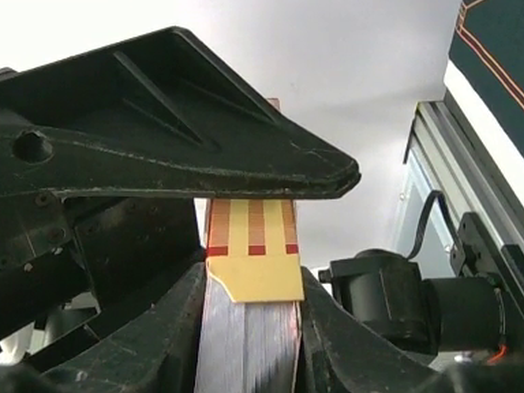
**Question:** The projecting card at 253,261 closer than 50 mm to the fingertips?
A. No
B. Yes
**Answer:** B

